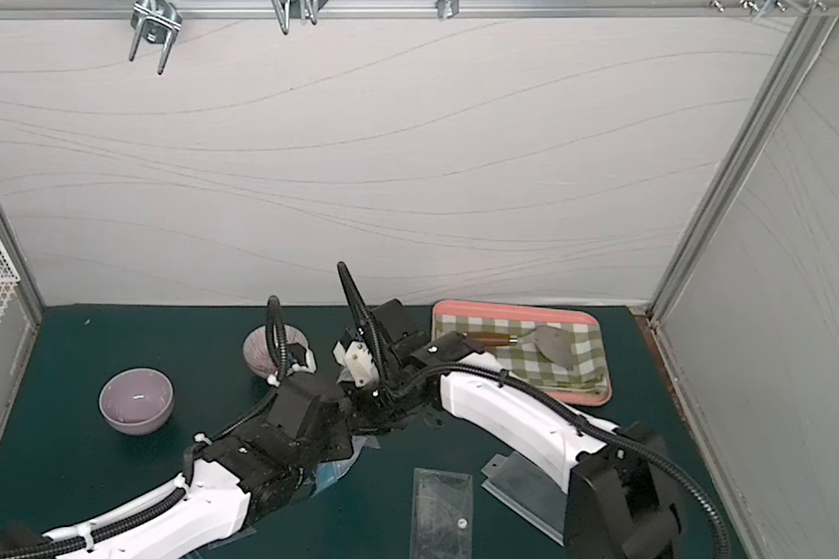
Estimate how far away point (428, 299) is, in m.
1.246
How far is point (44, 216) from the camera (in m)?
1.101
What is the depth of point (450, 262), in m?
1.206
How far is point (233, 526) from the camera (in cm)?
59.4
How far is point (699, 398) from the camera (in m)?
1.168
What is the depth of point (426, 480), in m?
1.004
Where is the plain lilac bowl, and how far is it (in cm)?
(137, 400), 107.5 cm
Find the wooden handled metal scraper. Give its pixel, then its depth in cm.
(555, 343), 117.5 cm
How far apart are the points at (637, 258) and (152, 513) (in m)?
1.023
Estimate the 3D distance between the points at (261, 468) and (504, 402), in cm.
24.4
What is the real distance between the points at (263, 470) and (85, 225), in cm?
69.5
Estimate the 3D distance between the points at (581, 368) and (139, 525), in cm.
88.2
